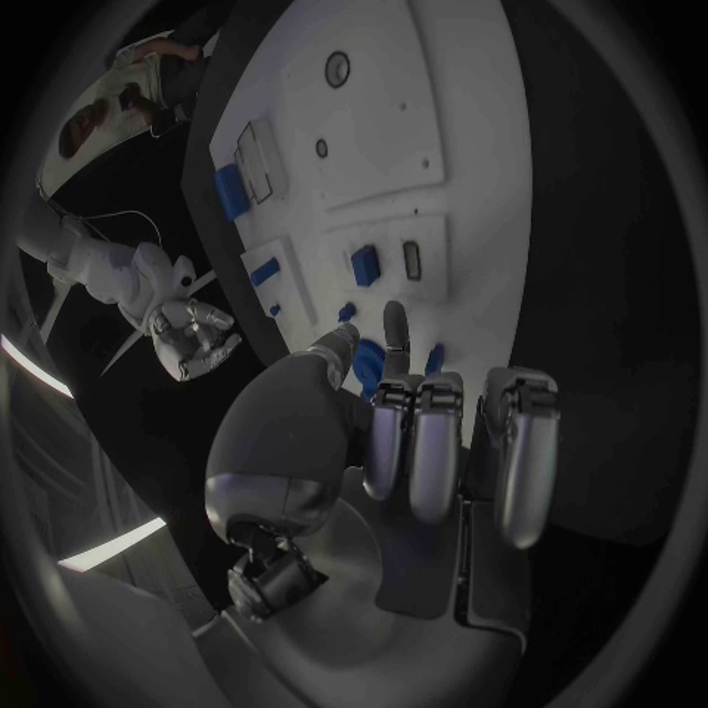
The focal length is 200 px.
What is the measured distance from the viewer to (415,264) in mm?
135

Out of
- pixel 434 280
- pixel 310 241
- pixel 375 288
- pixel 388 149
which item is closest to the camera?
pixel 388 149

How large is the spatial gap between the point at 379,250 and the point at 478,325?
0.088 m

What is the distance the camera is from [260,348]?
0.646 m

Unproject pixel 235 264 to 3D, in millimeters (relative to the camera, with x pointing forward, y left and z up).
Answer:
(409, 289, 172)

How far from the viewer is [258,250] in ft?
0.839

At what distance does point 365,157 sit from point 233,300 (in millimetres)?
612

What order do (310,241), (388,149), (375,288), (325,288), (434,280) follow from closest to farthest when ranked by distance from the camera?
1. (388,149)
2. (434,280)
3. (375,288)
4. (310,241)
5. (325,288)

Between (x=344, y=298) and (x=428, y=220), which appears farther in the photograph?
(x=344, y=298)

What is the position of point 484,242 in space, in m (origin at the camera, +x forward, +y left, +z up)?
(0.102, -0.078, 0.056)

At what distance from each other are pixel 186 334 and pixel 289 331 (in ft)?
0.625

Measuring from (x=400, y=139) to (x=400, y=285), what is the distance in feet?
0.284

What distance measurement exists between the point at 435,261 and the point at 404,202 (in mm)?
39

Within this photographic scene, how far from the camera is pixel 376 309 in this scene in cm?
19.9

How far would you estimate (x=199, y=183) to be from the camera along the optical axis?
313 mm

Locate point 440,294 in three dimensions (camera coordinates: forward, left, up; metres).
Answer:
(0.135, -0.060, 0.035)

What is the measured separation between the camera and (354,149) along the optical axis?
0.110 meters

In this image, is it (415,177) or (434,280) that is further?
(434,280)

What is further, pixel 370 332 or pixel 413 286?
pixel 370 332

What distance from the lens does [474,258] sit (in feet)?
0.367

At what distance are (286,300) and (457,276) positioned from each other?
23.4 centimetres

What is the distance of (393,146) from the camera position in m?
0.096

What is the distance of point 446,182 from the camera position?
97 mm
